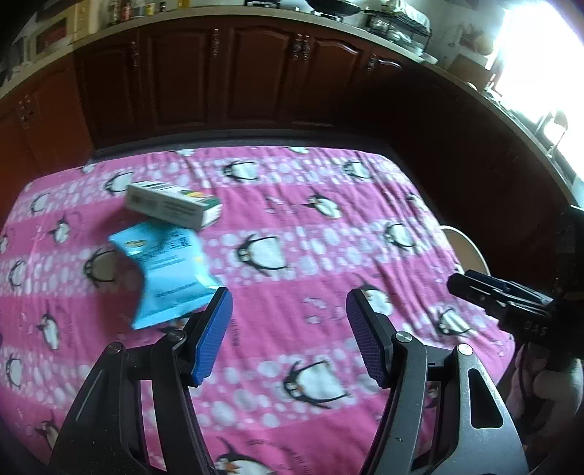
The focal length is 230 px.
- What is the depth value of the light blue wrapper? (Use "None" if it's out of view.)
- 16 cm
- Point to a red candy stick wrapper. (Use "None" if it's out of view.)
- None
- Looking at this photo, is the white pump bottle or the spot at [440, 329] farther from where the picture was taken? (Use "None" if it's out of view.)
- None
